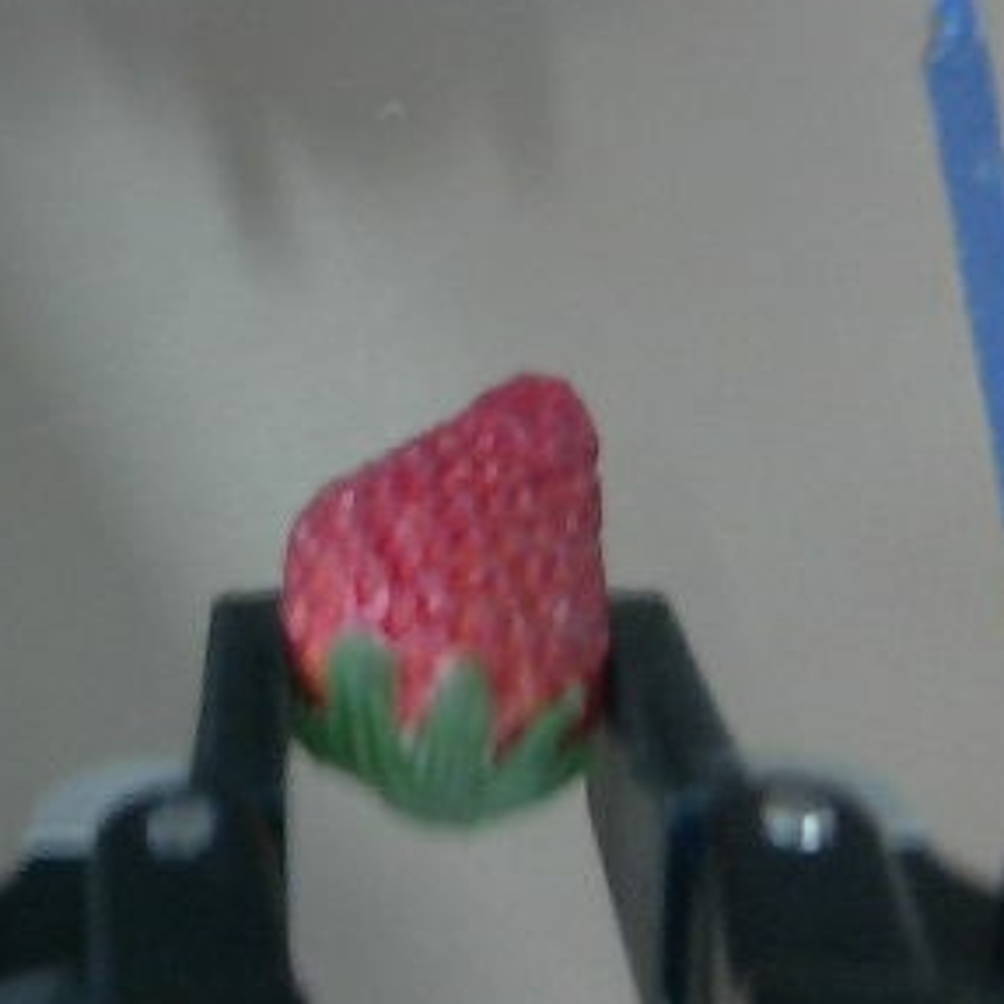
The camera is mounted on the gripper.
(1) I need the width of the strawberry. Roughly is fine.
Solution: Close to 28 millimetres.
